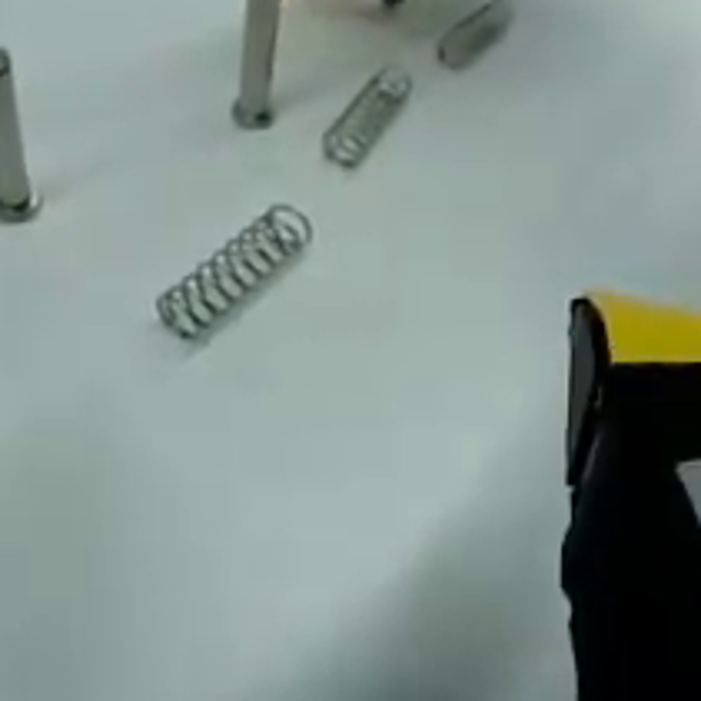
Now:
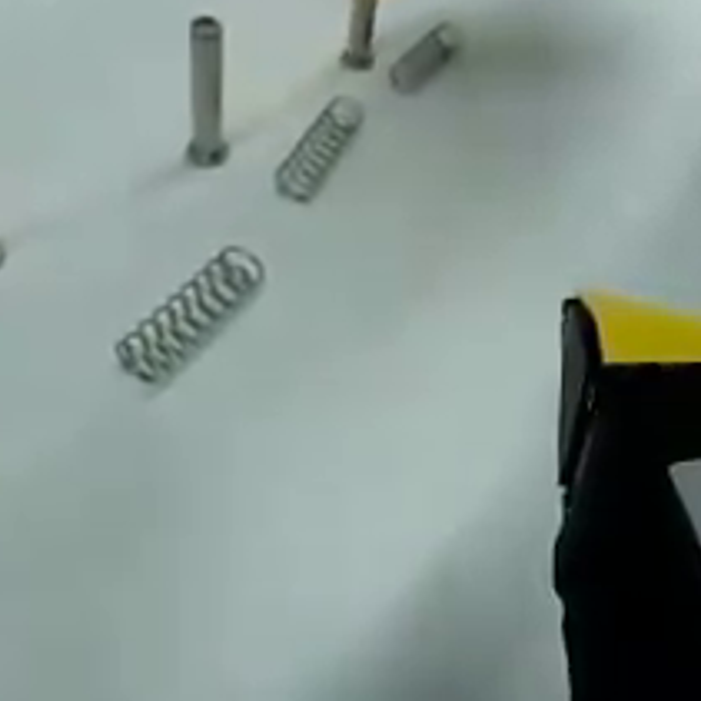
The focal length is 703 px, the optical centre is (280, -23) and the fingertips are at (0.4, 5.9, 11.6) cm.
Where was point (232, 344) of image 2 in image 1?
[275, 305]
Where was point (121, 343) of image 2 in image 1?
[162, 299]
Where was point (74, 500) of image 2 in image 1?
[106, 461]
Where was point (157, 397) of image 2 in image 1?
[197, 355]
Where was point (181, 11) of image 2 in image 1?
out of view
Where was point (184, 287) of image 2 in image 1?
[229, 244]
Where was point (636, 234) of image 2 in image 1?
[673, 225]
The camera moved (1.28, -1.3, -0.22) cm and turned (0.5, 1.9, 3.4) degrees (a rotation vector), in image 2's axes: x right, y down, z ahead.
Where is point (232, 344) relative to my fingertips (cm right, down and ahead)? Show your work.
Match in image 1: (275, 305)
Lens distortion: too large to triangulate
Depth ≈ 18.8 cm
Right of the camera ≈ -1.4 cm
Down from the camera ≈ 10.9 cm
From the fingertips = (right, down, depth) − fingertips = (-1.4, 10.9, 18.8) − (0.4, 5.9, 11.6) = (-1.8, 5.0, 7.2) cm
Between the fingers? no
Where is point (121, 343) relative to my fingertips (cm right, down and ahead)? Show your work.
Match in image 1: (162, 299)
Lens distortion: too large to triangulate
Depth ≈ 17.6 cm
Right of the camera ≈ -4.5 cm
Down from the camera ≈ 10.4 cm
From the fingertips = (right, down, depth) − fingertips = (-4.5, 10.4, 17.6) − (0.4, 5.9, 11.6) = (-4.9, 4.5, 6.0) cm
Between the fingers? no
